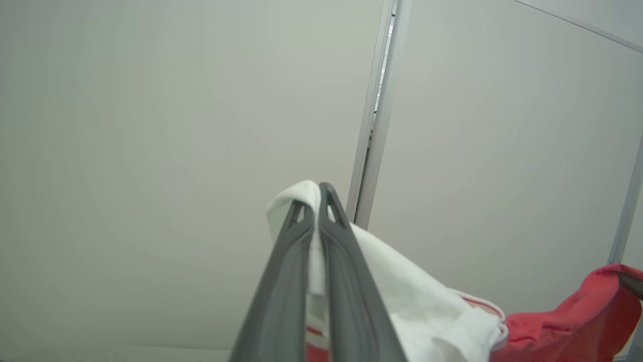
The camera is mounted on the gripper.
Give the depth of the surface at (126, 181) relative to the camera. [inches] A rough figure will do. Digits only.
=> 22
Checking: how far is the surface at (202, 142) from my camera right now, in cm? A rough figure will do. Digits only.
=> 58
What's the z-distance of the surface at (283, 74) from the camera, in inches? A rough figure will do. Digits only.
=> 24
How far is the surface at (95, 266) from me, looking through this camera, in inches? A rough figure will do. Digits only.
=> 23
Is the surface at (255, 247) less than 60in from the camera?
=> Yes
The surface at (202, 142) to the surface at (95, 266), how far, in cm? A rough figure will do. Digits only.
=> 41
